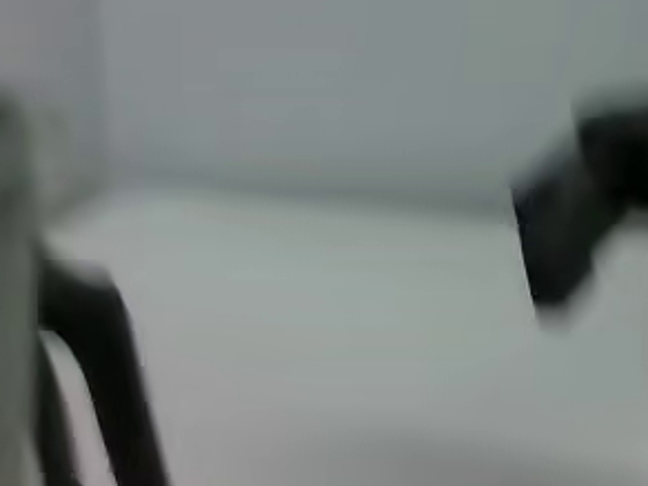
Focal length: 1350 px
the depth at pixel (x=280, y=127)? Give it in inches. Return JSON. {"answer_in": 35.6}
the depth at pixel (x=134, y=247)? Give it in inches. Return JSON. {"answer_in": 30.9}
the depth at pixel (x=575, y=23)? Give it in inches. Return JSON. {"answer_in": 33.0}
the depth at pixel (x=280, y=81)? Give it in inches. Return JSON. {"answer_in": 35.1}
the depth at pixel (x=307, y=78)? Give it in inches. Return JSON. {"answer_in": 35.0}
